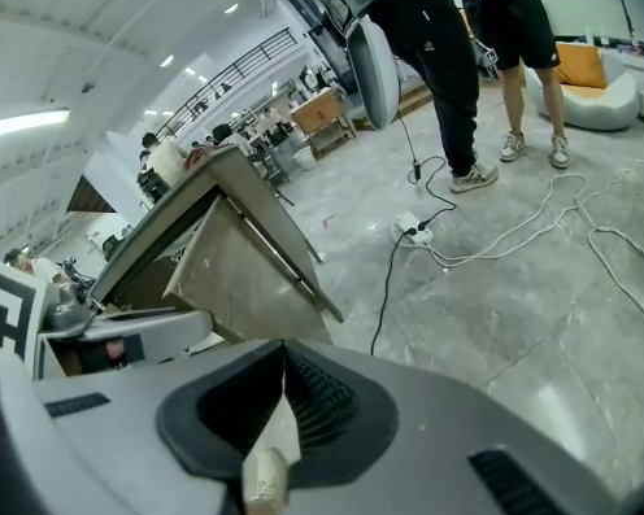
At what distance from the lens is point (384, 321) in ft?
2.312

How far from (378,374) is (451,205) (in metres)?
1.083

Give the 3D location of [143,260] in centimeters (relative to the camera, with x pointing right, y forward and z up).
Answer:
(-52.2, 43.3, -1.3)

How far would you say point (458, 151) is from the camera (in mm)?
776

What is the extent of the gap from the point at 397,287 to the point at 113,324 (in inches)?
32.33

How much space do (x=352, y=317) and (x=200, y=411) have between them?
2.531 ft

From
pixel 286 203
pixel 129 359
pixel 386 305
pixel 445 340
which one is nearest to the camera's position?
pixel 129 359

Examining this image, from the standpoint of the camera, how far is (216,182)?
371mm

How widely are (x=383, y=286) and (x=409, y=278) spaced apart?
4.27 inches

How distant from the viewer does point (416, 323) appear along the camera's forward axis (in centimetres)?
64.2

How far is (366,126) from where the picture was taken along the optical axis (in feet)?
8.139

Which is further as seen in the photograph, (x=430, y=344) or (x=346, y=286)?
(x=346, y=286)

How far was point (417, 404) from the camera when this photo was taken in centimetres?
5.5

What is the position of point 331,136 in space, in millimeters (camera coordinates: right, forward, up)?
(187, 2577, 1749)

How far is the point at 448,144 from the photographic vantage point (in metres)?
0.790

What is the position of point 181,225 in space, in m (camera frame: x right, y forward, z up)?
(-0.355, 0.412, 0.082)

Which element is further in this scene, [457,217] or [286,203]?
[286,203]

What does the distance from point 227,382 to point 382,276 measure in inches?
32.80

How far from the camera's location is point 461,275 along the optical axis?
669 millimetres

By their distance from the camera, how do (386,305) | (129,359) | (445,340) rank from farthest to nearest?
(386,305)
(445,340)
(129,359)

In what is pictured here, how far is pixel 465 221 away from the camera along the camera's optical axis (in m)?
0.799

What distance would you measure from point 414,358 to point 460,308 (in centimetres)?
22.6

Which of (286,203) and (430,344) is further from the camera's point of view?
(286,203)
